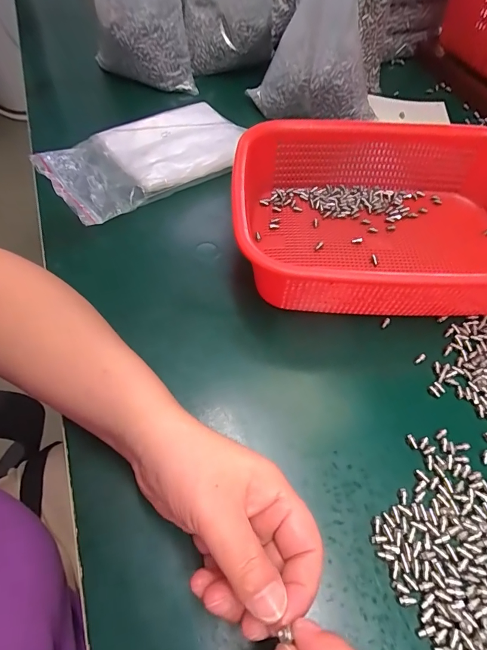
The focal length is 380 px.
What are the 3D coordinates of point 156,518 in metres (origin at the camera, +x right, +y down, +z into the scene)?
(-0.055, 0.122, 0.240)

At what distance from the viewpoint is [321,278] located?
26.6cm

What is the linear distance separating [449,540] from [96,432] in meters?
0.23

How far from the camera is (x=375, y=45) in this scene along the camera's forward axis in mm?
500

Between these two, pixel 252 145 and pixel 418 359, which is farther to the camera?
pixel 252 145

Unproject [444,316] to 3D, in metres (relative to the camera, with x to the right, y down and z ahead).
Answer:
(0.175, -0.008, 0.331)

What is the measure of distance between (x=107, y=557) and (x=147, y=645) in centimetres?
5.1

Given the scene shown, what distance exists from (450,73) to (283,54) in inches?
10.55

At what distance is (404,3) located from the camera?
0.54 m

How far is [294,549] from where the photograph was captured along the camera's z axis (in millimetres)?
193

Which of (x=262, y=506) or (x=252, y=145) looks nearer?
(x=262, y=506)

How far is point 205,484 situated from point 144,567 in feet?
0.30

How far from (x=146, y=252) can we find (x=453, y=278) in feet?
0.88

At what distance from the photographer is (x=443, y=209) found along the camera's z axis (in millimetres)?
405

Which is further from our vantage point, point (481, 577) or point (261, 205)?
point (261, 205)

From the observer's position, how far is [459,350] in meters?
0.31

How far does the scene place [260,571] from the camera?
170mm

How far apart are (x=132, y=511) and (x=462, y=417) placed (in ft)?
0.79

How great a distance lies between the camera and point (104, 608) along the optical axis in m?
0.22

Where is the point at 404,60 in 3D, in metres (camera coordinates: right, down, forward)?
(0.251, -0.411, 0.592)

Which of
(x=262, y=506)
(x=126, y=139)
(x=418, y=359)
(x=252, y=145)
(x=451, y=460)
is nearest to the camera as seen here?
(x=262, y=506)

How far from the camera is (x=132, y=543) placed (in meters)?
0.23

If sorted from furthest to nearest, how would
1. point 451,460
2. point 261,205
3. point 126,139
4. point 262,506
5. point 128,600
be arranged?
point 126,139 > point 261,205 > point 451,460 > point 128,600 > point 262,506
